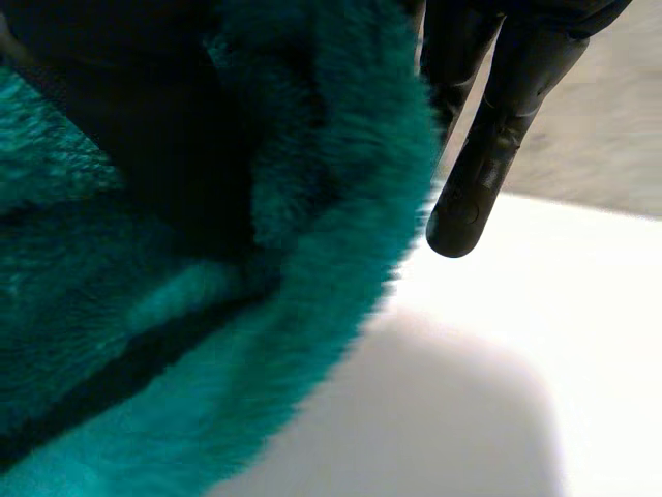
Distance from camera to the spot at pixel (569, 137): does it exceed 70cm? No.
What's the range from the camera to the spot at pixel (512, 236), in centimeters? Approximately 36.4cm.
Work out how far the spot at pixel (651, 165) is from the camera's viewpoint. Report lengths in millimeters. Approximately 470mm.
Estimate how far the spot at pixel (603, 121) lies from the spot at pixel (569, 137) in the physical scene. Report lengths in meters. Approximately 0.038m.
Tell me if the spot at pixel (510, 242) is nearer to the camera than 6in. No.
